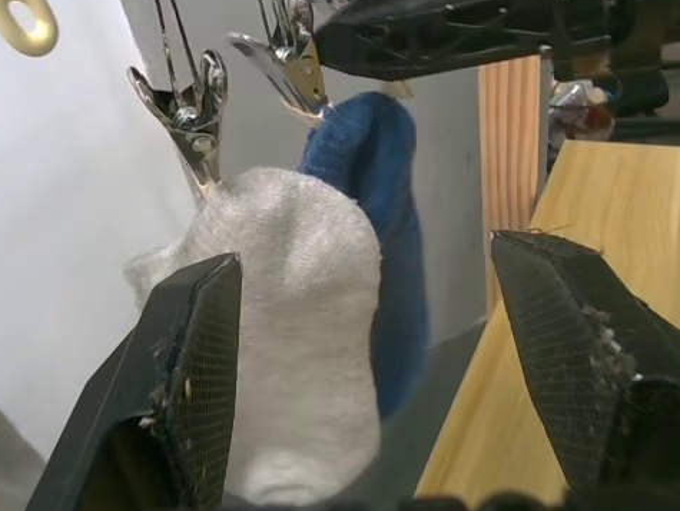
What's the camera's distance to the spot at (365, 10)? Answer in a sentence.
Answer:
The spot at (365, 10) sits 13.8 cm from the camera.
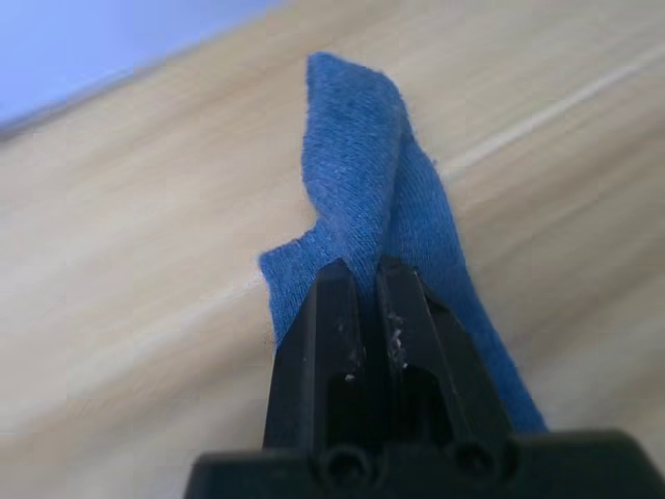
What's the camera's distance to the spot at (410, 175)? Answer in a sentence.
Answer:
The spot at (410, 175) sits 11.6 cm from the camera.
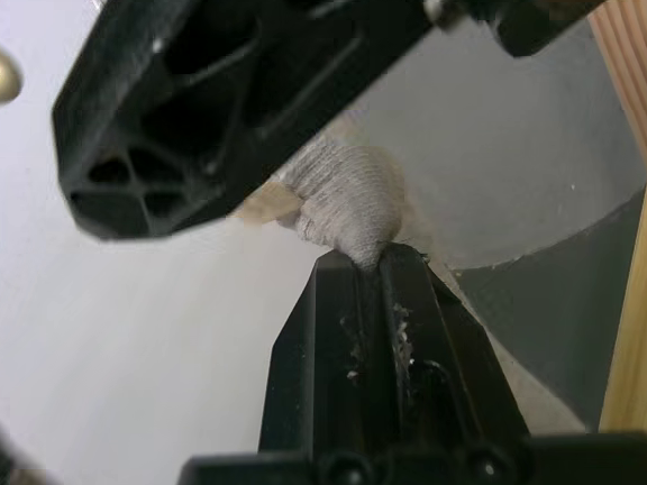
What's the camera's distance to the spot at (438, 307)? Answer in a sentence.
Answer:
The spot at (438, 307) sits 7.3 cm from the camera.
